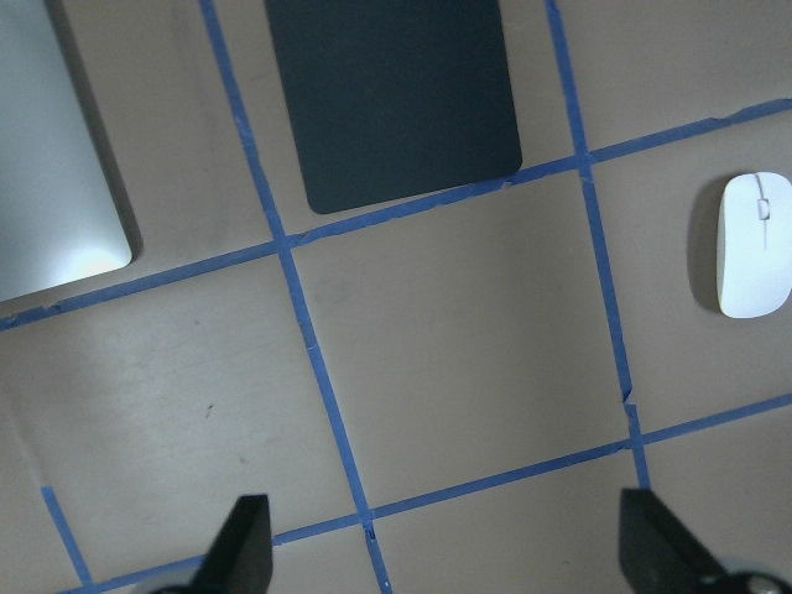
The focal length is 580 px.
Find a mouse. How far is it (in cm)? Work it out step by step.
Pixel: (755, 222)
Edge pixels: (754, 173), (754, 317)
Apparent size = 317 - 173 = 144 px
Actual size ≈ 11.2 cm
Depth = focal length * actual size / apparent size = 580 * 11.2 / 144 = 45.1 cm
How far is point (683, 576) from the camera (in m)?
0.112
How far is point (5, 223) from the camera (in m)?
0.427
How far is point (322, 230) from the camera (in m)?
0.440
